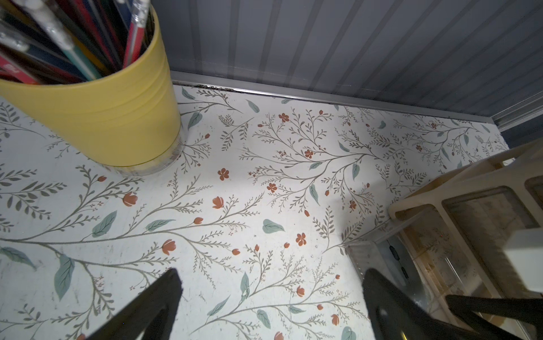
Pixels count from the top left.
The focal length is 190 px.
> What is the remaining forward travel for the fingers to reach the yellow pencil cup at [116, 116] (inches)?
Roughly 3.2 in.
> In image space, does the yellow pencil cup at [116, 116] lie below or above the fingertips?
The yellow pencil cup at [116, 116] appears above the fingertips in the picture.
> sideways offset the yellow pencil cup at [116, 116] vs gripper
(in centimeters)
Should be 11.5 cm left.
